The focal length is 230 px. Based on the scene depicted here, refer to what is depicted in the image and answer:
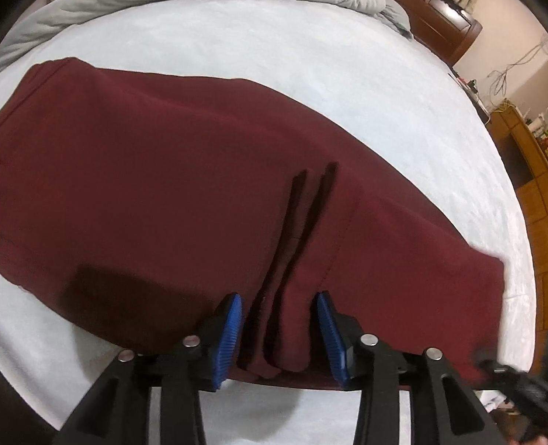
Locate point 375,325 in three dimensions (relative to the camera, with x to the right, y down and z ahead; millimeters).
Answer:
(69, 69, 131)

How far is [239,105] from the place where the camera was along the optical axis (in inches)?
6.63

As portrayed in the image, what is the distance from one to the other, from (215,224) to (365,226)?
100 mm

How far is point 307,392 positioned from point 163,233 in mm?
131

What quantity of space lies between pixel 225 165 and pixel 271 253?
64 millimetres

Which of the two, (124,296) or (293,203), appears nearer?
(124,296)

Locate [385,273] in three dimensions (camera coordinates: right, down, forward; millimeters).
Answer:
(80, 35, 146)

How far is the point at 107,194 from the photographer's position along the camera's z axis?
11.6cm

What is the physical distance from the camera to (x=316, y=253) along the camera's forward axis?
12.7cm

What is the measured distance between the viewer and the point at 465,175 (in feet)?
0.982

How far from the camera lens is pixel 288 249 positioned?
0.421 ft

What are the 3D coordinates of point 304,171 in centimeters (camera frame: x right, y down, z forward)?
(2.1, -3.5, 15.3)

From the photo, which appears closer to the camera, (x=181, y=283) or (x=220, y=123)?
(x=181, y=283)

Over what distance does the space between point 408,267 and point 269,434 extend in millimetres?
158

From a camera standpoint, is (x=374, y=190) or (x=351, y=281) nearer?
(x=351, y=281)

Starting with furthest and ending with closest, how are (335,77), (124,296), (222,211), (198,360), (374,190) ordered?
1. (335,77)
2. (374,190)
3. (222,211)
4. (124,296)
5. (198,360)

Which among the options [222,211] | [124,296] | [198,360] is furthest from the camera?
[222,211]

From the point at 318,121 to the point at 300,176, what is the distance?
0.249 feet

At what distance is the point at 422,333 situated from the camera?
0.138m

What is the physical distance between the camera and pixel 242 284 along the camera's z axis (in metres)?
0.120

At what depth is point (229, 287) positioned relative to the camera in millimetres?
117

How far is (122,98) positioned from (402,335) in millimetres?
298

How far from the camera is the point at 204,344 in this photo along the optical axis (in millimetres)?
69
